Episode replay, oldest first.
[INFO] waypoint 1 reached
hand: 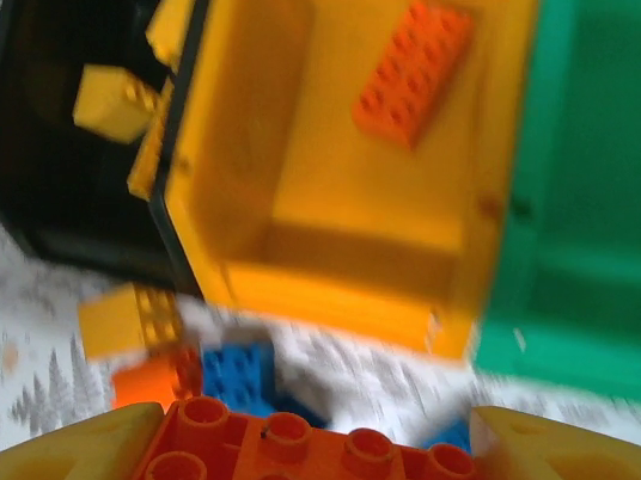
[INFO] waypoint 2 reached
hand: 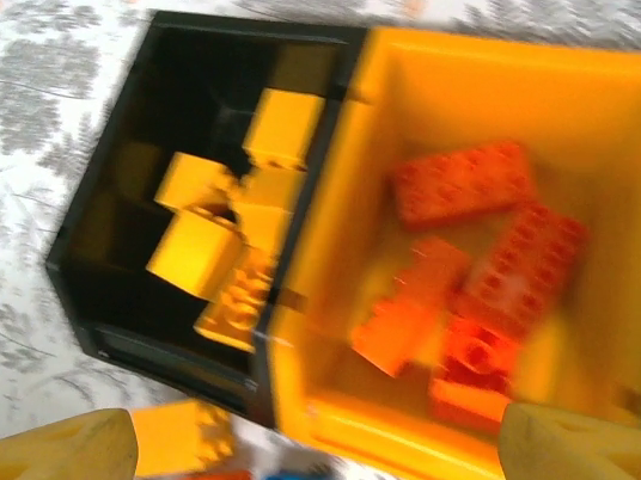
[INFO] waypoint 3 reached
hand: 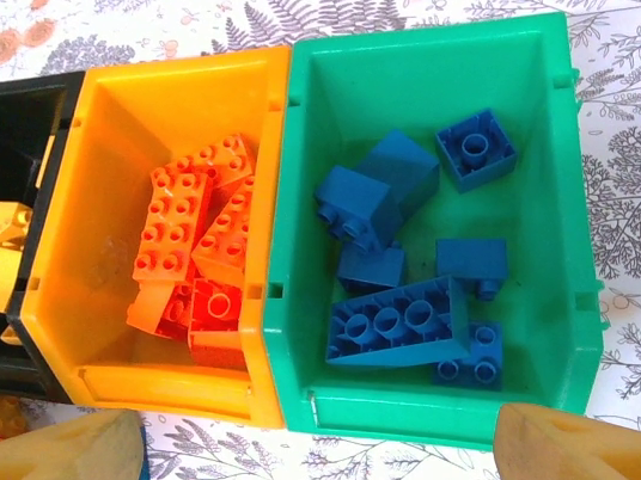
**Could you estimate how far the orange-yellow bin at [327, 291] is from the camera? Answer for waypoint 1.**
approx. 193 mm

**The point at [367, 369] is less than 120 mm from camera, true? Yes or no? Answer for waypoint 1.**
no

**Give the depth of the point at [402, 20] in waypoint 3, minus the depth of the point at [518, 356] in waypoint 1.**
142 mm

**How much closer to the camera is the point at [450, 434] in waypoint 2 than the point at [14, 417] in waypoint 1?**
98 mm

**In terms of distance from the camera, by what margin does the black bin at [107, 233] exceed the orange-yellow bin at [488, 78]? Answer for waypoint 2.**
approx. 40 mm

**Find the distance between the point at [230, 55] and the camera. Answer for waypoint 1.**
approx. 189 mm

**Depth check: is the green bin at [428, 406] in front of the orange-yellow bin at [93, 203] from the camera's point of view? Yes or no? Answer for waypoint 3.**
yes

